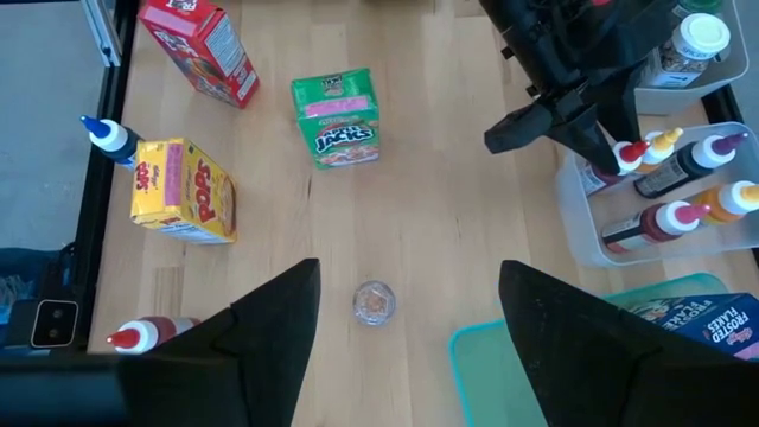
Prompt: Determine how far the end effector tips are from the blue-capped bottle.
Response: Roughly 36.9 cm.

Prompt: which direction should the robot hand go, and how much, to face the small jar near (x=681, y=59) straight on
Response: 28.8 cm right; 6.3 cm up.

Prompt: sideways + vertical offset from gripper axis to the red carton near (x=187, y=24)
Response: 18.8 cm left; 9.3 cm up.

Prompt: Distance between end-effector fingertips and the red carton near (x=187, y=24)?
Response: Roughly 36.6 cm.

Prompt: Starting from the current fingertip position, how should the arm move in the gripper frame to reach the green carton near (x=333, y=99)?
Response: 4.9 cm left; 2.9 cm up; 24.8 cm forward.

